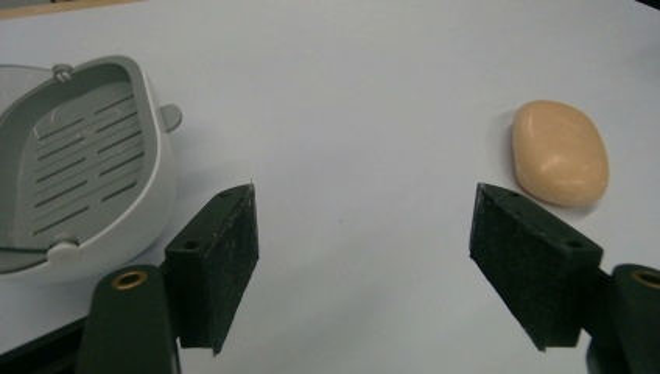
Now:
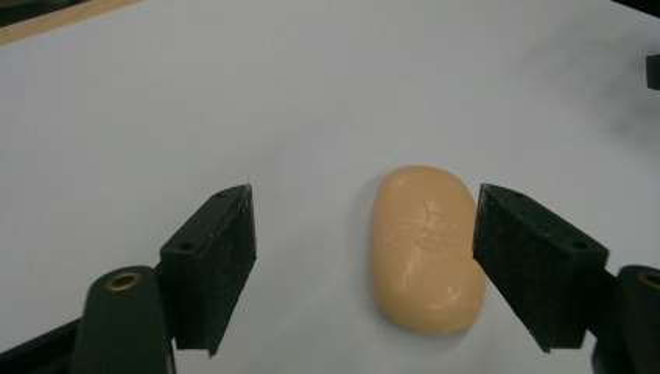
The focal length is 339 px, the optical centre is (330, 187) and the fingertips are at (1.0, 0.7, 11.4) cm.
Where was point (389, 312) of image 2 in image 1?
[529, 190]
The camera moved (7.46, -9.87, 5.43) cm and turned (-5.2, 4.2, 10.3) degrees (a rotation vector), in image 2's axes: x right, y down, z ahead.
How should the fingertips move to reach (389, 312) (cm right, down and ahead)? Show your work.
Match in image 1: (529, 190)
Lens distortion: small
Corrected for the turn = (529, 190) rotated by (5.2, -4.2, -10.3) degrees = (493, 127)
Parallax in y = 127 - 312 = -185 px
Pixels from centre = 127 - 187 = -60 px
Depth = (focal length * move down - pixels from centre * move ahead) / parallax = (339 * (-9.87) - (-60) * 5.43) / (-185) = (-3345.93 - (-325.8)) / (-185) = -3020.13 / (-185) = 16.3 cm
Right of the camera = (x - centre x) * depth / focal length = (389 - 330) * 16.3 / 339 = 2.8 cm
Down from the camera = (y - centre y) * depth / focal length = (312 - 187) * 16.3 / 339 = 6.0 cm
From the fingertips = (right, down, depth) - fingertips = (2.8, 6.0, 16.3) - (1.0, 0.7, 11.4) = (1.8, 5.3, 4.9) cm
Is that point where the fingertips would close? no
